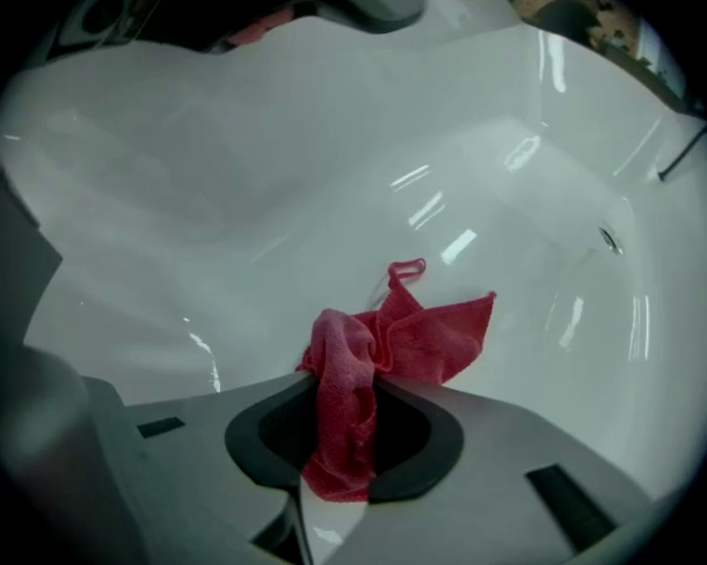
Work out how far point <393, 381> is from the camera's viewpoint.
a. 0.063 m
b. 0.089 m
b. 0.089 m
Tell me the distance between point <333, 353> and point <393, 381>.
a. 0.106 m
b. 0.063 m
c. 0.038 m
c. 0.038 m
Checking: how far is point <469, 373> from my camera right now?
a. 0.185 m
b. 0.261 m
c. 0.368 m
d. 0.131 m
d. 0.131 m
Tell me the distance from the viewpoint to point <347, 387>.
a. 0.403 m
b. 0.866 m
c. 0.087 m
d. 0.187 m
c. 0.087 m
Could you estimate how far point <451, 381> is from the camera?
a. 1.084 m
b. 0.261 m
c. 0.128 m
d. 0.532 m
c. 0.128 m
When you look at this photo, can you tell me which of the two, point <333, 353> or point <275, 403>, is positioned farther away from the camera that took it?
a. point <275, 403>
b. point <333, 353>
b. point <333, 353>
How far away from the viewer does point <356, 336> sit?
a. 0.167 m
b. 0.063 m
c. 0.103 m
d. 0.273 m
c. 0.103 m
